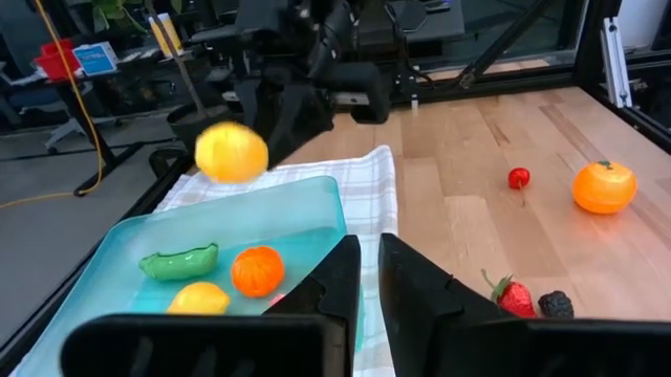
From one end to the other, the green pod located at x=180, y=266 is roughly 3 inches.
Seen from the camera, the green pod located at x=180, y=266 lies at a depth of 14 inches.
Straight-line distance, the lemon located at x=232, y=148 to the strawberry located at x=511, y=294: 10 inches.
